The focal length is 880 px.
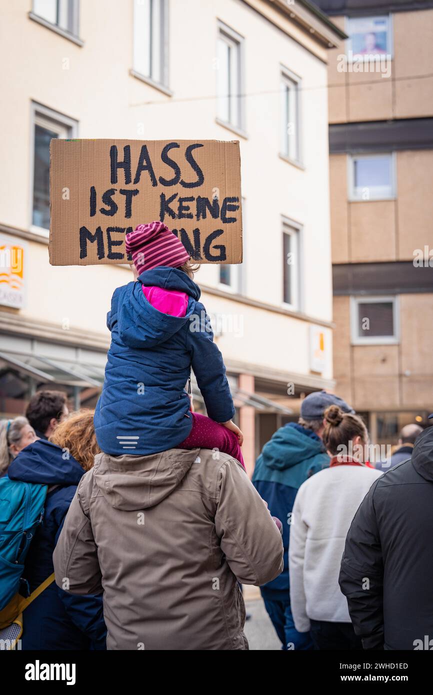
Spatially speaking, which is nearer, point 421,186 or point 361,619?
point 361,619

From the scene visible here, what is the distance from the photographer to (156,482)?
8.67 feet

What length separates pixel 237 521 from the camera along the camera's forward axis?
2658 millimetres

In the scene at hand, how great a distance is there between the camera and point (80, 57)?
12305 mm

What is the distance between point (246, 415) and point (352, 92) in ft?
30.6

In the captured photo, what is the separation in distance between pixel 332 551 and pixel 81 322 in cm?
826

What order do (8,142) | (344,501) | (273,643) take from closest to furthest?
(344,501) → (273,643) → (8,142)

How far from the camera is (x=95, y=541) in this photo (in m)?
2.79

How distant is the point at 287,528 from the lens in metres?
5.36

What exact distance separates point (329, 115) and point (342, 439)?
17859 millimetres

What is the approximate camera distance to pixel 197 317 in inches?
108

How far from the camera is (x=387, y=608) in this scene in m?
3.16

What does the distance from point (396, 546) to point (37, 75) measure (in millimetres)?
9932

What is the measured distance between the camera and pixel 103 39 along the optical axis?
12.8 metres

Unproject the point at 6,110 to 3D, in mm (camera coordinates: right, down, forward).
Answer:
(-2624, -2969, 11023)

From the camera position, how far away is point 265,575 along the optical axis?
2709 millimetres

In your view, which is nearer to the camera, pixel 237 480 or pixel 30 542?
pixel 237 480

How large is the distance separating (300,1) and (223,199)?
15.6m

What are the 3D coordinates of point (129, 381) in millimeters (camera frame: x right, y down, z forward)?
(-266, 104, 2686)

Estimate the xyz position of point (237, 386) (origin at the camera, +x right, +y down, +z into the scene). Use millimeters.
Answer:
(369, 699, 15680)

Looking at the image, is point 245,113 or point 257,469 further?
point 245,113

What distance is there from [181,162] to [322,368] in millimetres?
14781

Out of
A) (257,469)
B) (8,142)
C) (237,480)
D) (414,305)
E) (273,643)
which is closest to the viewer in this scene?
(237,480)
